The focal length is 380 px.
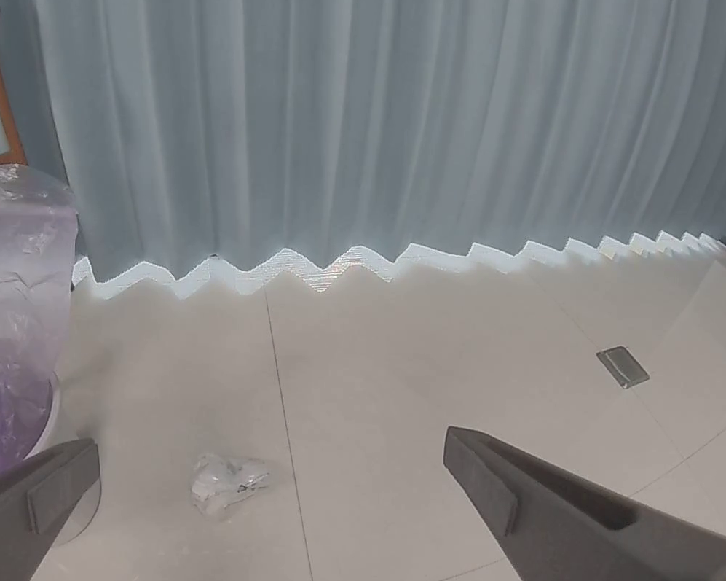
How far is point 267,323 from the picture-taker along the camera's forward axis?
841 millimetres

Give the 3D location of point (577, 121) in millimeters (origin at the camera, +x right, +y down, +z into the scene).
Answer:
(625, -455, 969)

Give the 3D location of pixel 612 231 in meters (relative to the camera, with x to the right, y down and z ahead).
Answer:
(0.904, -0.191, 1.263)

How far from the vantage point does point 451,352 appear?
848 millimetres

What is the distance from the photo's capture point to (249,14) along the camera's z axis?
57.8 centimetres

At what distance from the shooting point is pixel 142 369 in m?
0.671

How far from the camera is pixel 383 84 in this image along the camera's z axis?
2.479 ft

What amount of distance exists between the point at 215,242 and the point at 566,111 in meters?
1.024

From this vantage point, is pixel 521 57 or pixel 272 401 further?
pixel 521 57

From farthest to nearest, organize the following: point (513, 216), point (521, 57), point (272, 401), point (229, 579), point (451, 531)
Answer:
point (513, 216), point (521, 57), point (272, 401), point (451, 531), point (229, 579)

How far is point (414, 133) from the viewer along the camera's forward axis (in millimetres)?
844

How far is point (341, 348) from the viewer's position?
0.813 metres

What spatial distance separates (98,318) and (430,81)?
0.945m

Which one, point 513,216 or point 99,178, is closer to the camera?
point 99,178

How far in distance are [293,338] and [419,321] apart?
304 millimetres

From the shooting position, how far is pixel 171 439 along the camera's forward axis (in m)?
0.575

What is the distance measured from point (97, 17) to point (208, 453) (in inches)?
33.94

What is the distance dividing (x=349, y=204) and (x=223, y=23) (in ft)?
1.657

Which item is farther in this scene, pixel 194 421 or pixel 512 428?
pixel 512 428

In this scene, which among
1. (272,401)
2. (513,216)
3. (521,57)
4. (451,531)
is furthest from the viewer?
(513,216)

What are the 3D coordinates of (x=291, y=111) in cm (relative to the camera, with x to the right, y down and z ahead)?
(-15.0, -40.2, 78.6)

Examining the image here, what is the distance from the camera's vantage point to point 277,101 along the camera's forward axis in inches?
29.56

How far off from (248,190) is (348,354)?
1.372 ft
